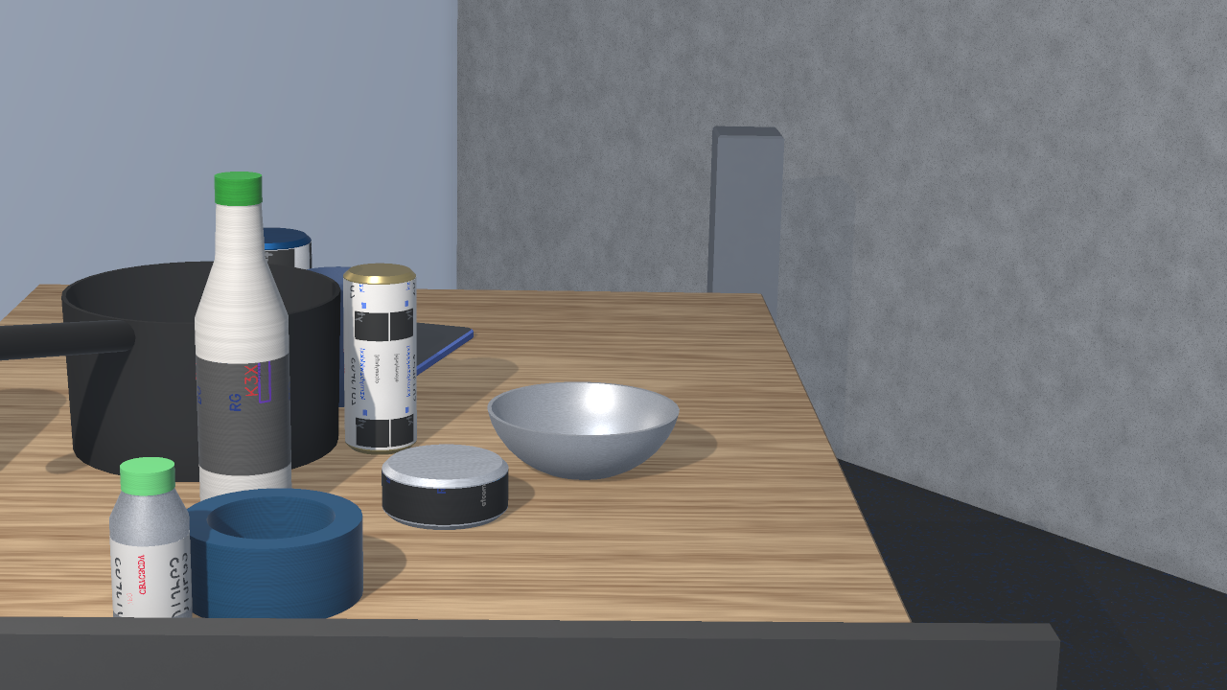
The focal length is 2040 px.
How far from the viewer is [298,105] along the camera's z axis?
5151mm

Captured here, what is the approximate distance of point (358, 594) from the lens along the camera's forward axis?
47.92 inches

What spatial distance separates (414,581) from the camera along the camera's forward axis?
125.1 cm

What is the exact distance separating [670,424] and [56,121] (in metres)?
3.614

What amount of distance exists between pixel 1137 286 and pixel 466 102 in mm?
2174

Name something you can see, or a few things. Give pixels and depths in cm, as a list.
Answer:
- can [445,487]: 132.9 cm

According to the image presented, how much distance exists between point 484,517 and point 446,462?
1.93 inches

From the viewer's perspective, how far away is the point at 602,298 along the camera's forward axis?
198.8cm

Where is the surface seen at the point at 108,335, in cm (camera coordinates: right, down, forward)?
(-34.0, -0.6, 137.1)

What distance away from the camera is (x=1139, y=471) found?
3896mm

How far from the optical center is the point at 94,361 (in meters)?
1.422

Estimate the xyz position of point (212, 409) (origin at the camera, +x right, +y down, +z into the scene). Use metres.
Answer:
(-0.258, 0.042, 1.307)

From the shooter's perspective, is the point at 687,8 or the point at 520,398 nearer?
the point at 520,398

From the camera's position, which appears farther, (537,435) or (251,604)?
(537,435)

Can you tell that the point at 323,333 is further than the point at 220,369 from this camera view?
Yes

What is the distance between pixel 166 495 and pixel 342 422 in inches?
17.13

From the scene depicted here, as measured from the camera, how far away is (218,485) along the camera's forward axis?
131.9 cm

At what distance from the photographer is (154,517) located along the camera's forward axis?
44.55 inches
